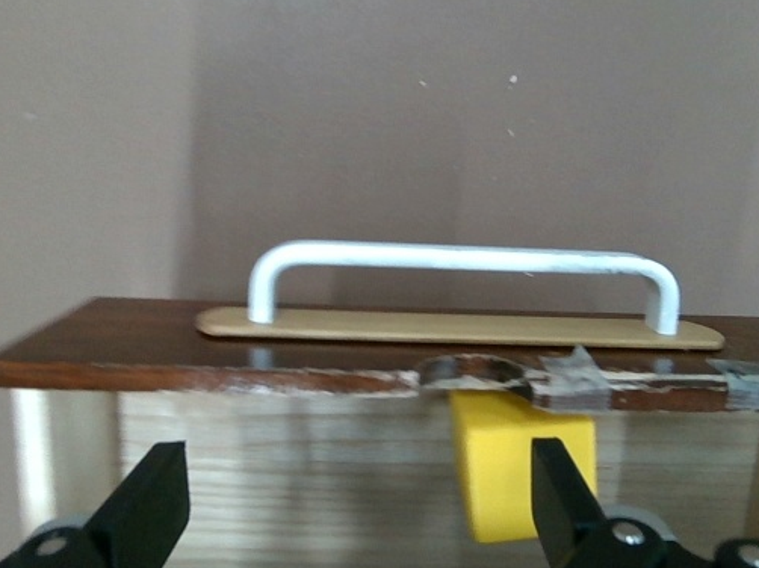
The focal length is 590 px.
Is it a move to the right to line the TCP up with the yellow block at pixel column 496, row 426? yes
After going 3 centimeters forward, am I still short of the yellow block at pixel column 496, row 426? yes
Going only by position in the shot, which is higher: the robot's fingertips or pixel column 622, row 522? the robot's fingertips
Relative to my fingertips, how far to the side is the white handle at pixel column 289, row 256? 2.9 centimeters to the left
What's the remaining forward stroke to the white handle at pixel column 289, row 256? around 6.0 centimeters
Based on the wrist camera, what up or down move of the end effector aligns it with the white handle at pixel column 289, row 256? 4.6 centimeters up
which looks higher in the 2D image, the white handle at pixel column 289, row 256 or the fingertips the white handle at pixel column 289, row 256
